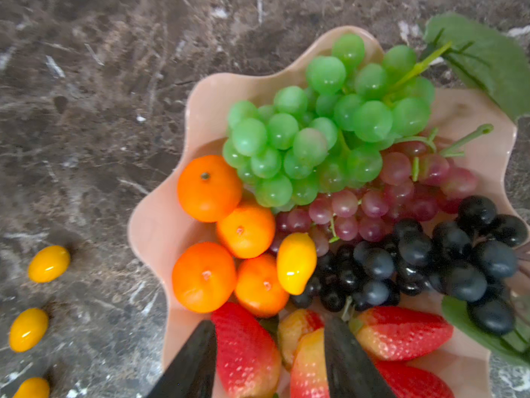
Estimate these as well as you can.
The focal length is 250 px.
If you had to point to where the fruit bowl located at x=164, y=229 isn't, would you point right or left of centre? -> right
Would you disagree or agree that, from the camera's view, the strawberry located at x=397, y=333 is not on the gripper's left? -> agree
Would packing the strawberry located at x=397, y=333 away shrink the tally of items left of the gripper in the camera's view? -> no
